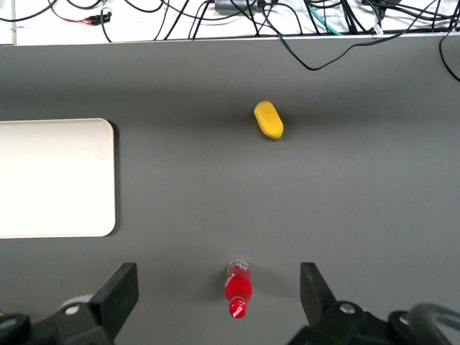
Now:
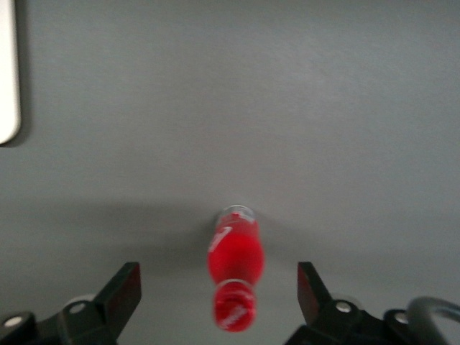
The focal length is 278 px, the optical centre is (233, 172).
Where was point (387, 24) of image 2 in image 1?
[308, 156]
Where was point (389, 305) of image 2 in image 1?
hidden
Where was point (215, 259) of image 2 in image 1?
[228, 290]
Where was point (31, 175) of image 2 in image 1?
[120, 252]
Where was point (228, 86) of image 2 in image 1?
[227, 195]
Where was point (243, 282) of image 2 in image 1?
[241, 298]
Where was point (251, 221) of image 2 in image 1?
[246, 269]
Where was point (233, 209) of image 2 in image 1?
[235, 262]
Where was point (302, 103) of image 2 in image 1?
[268, 200]
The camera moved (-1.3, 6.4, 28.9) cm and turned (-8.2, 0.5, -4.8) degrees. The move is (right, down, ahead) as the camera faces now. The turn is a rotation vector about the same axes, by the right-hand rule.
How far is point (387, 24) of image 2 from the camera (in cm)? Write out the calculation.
In image 1: (308, 156)
Lens distortion: small
Corrected for the turn = (308, 156) rotated by (8.2, -0.5, 4.8) degrees = (309, 122)
Parallax in y = 122 - 24 = 98 px
Pixels from centre = 122 - 172 = -50 px
Depth = (focal length * move down - pixels from centre * move ahead) / parallax = (278 * 6.4 - (-50) * 28.9) / 98 = (1779.2 - (-1445)) / 98 = 3224.2 / 98 = 32.9 cm
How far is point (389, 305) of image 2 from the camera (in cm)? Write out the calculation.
In image 1: hidden, so can't triangulate
Depth by eye ≈ 36.9 cm
